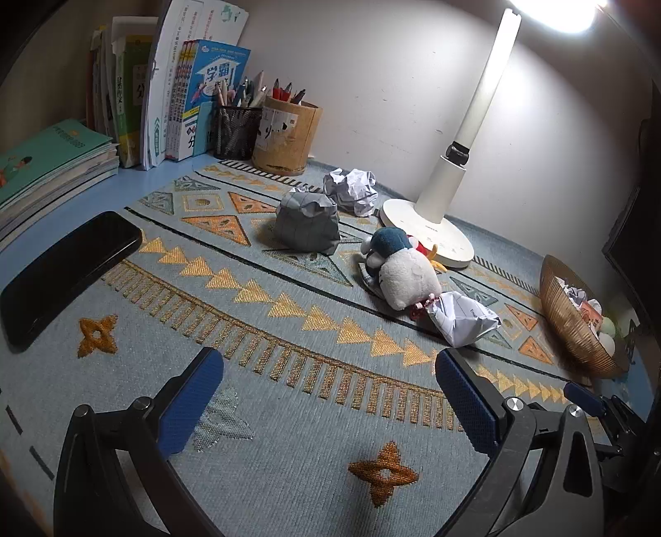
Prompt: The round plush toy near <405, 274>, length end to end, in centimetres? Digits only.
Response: 7.2

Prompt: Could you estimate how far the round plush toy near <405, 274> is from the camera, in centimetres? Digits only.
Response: 20.1

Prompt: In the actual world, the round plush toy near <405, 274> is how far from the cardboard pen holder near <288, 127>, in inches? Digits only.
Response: 11.0

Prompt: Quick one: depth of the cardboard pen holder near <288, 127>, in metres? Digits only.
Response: 0.326

